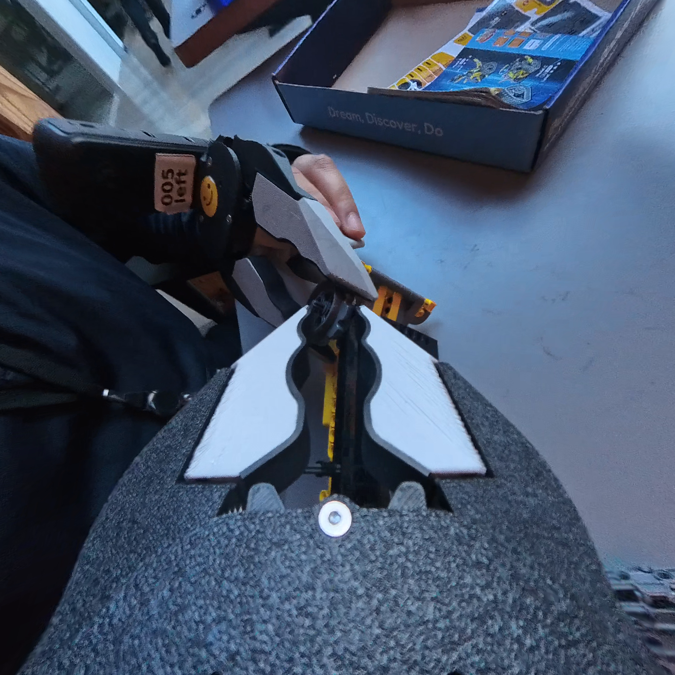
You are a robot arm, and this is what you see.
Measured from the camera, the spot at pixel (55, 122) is 13.7 centimetres away.
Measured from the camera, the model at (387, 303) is 19.7 centimetres away.
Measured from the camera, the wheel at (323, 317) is 14.7 centimetres away.
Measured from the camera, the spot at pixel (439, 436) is 7.2 centimetres away.
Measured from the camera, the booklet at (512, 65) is 27.9 centimetres away.
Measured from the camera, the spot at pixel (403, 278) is 26.5 centimetres away.
